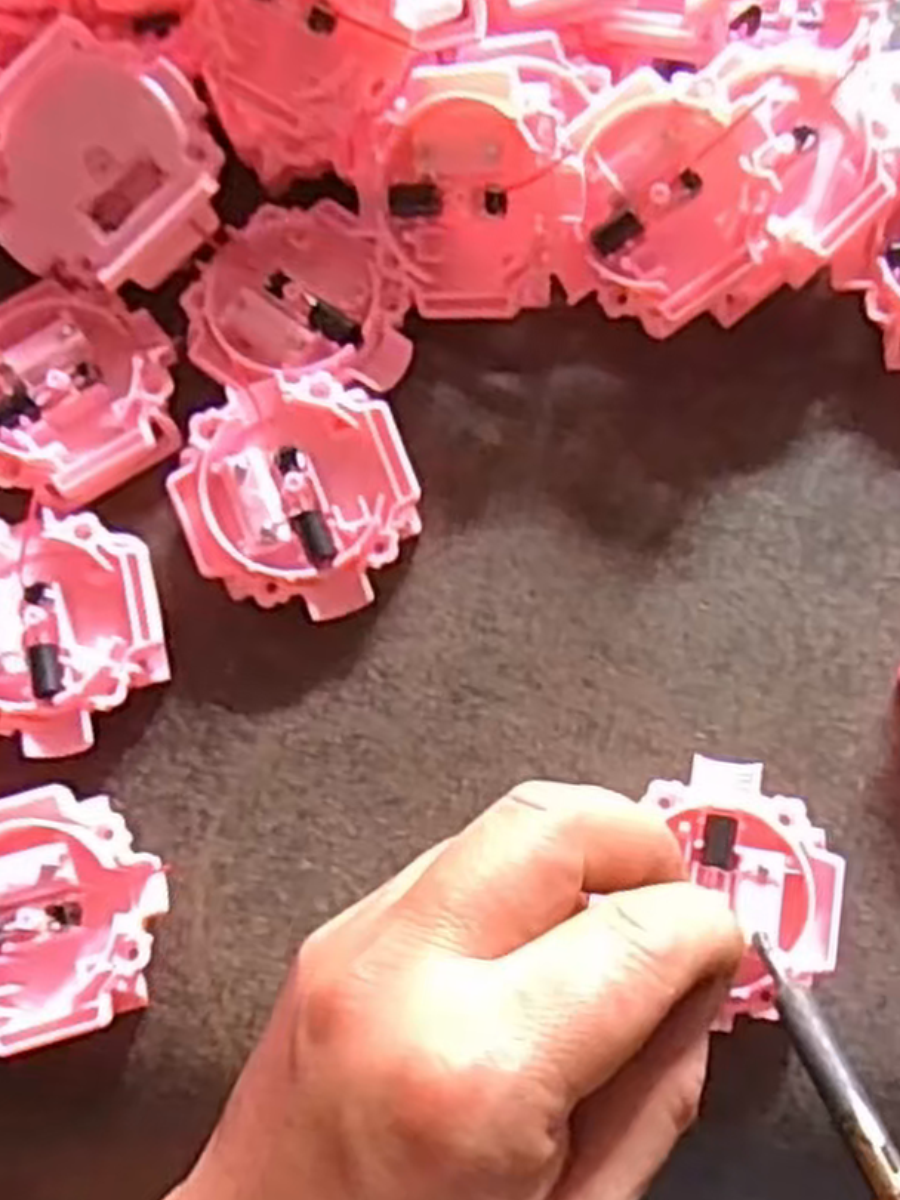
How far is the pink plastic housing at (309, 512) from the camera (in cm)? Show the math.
Endpoints: (168, 496), (421, 496)
True size ≈ 5.9 cm
Size in pixels = 421 − 168 = 253 px
Focal length ≈ 1160 px
Distance from the camera = focal length × true size ÷ size in pixels = 1160 × 5.9 ÷ 253 = 27.1 cm
